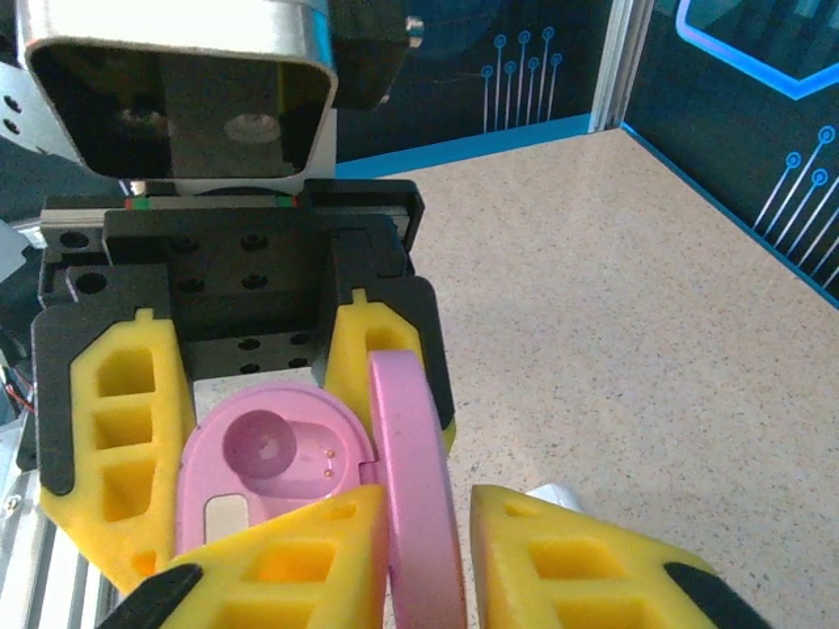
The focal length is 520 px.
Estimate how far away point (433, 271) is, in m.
0.596
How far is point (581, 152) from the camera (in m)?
0.756
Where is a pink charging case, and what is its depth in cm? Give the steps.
Location: (278, 448)
Edge pixels: (178, 484), (355, 417)
Apparent size = √((355 - 178)² + (484 - 417)²) = 189 px
Actual size ≈ 3.7 cm
Depth = focal length · actual size / apparent size = 520 · 3.7 / 189 = 10.2 cm
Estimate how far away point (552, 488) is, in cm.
39.7
